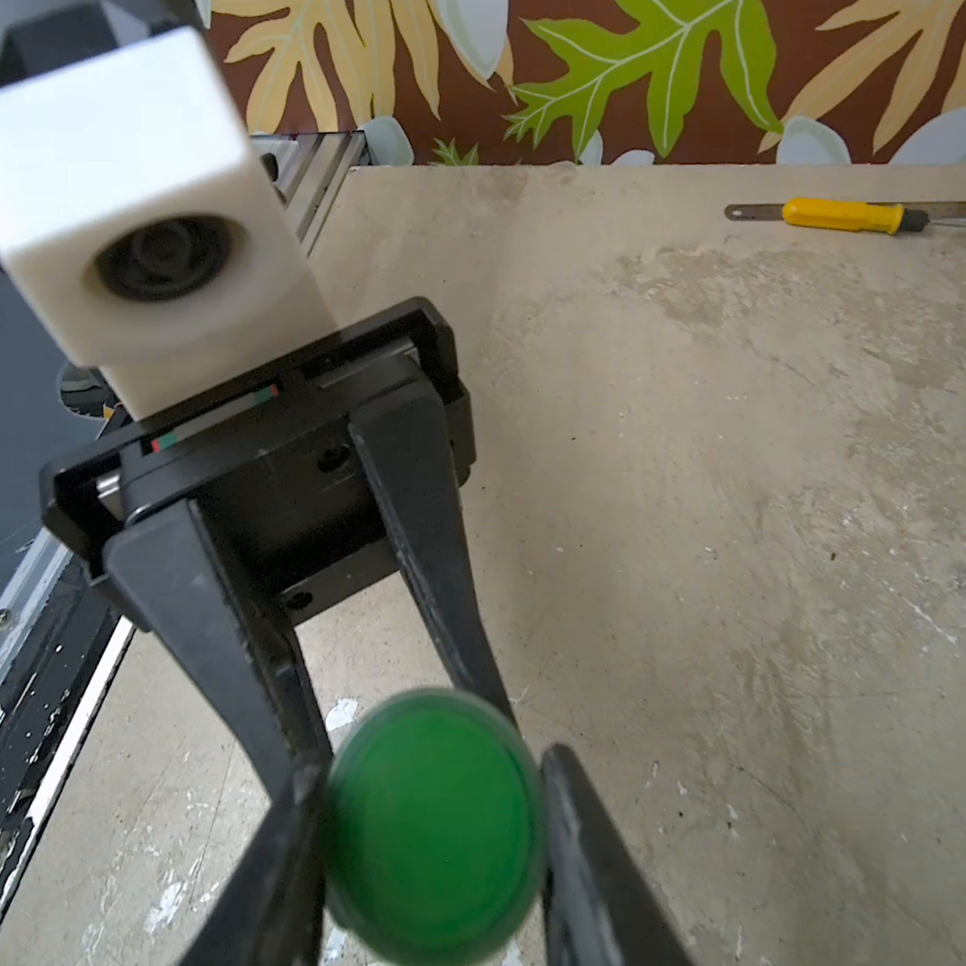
What is the current distance between the fingertips and the green lid located at [431, 832]?
1.1cm

